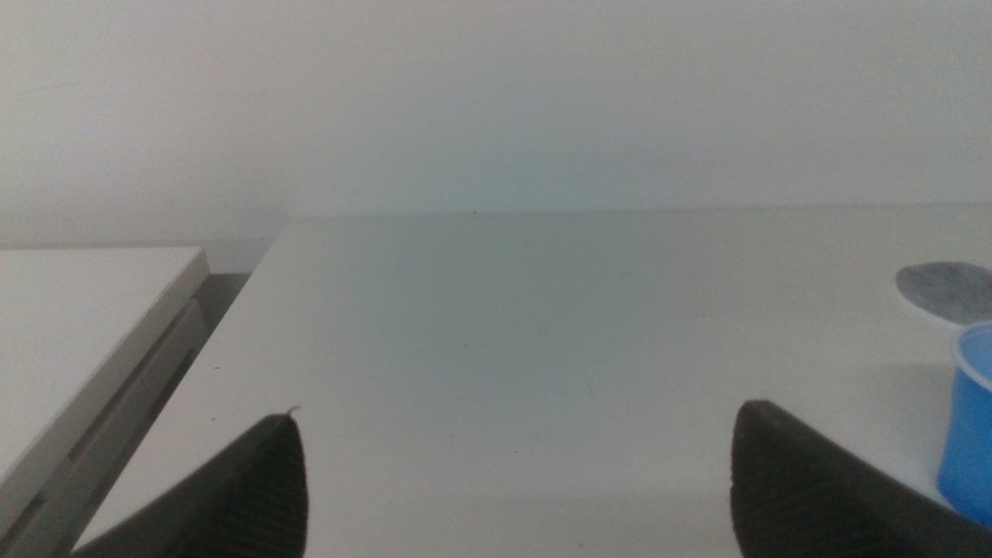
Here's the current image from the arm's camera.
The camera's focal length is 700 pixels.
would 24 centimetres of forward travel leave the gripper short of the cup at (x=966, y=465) nope
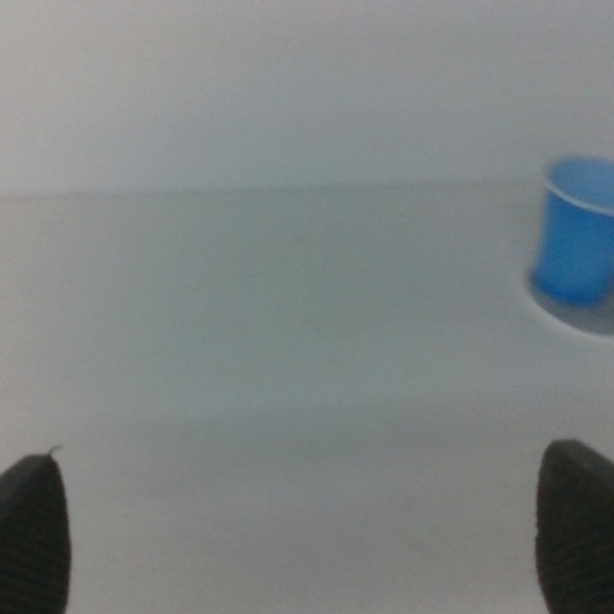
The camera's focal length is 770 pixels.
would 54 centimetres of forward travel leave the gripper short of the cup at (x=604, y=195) nope
